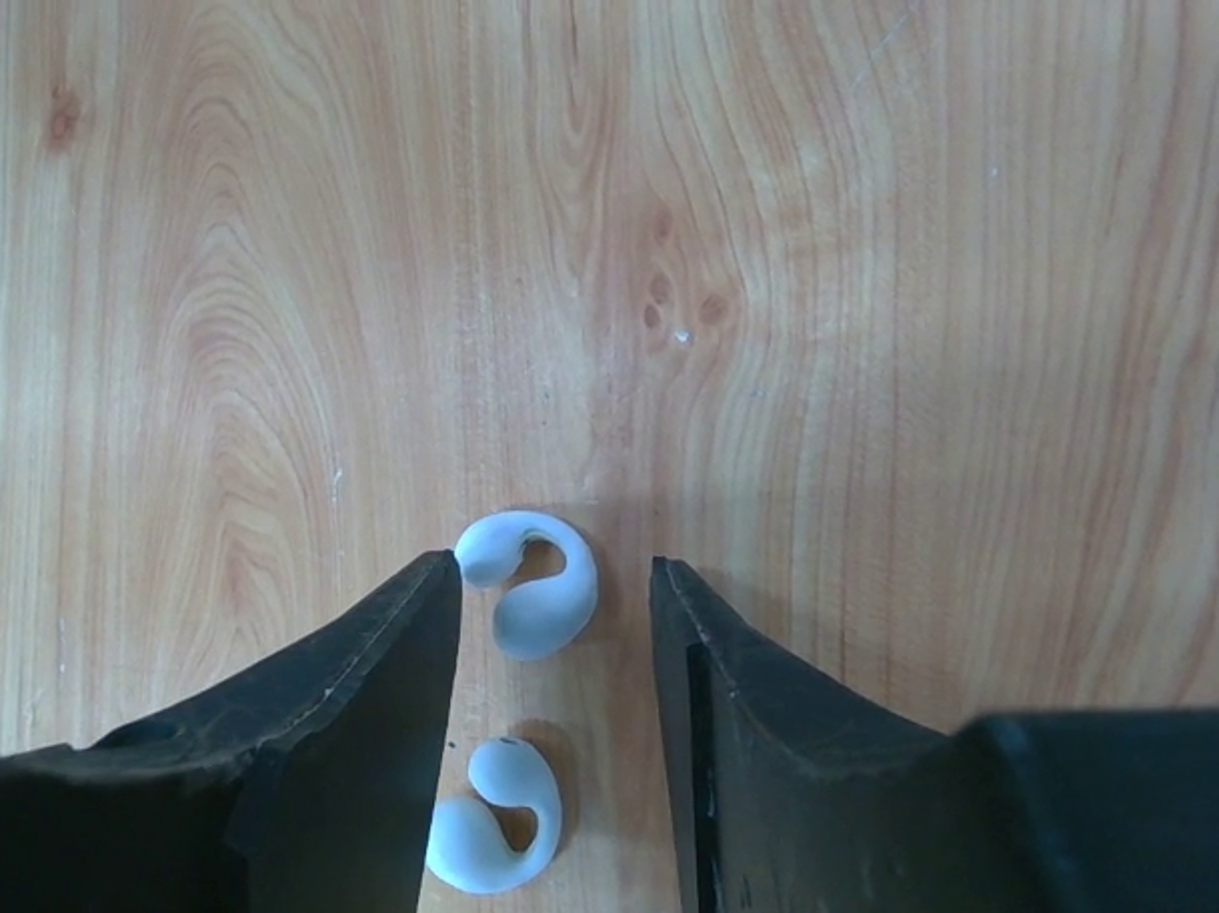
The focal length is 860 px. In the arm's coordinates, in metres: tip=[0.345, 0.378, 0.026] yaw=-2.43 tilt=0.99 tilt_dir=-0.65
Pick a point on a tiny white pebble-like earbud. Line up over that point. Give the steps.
Tiny white pebble-like earbud: pixel (477, 861)
Where the gripper would land: (568, 577)
Gap right in the picture ≈ -0.017 m
Gap up in the picture ≈ -0.050 m
Picture right, in the arm's axes = (cos(yaw), sin(yaw)) = (cos(-2.43), sin(-2.43)) = (-0.757, -0.653)
Picture up, in the arm's axes = (-sin(yaw), cos(yaw)) = (0.653, -0.757)
Move = gap right × picture right + gap up × picture up = -0.017 × (-0.757, -0.653) + (-0.050) × (0.653, -0.757) = (-0.020, 0.049) m
Goal = tip + move = (0.345, 0.378) + (-0.020, 0.049) = (0.325, 0.427) m
Distance to move = √((-0.020)² + 0.049²) = 0.053 m
Lined up before the move (within 0.02 m)? 0.053 ≥ 0.02, so no
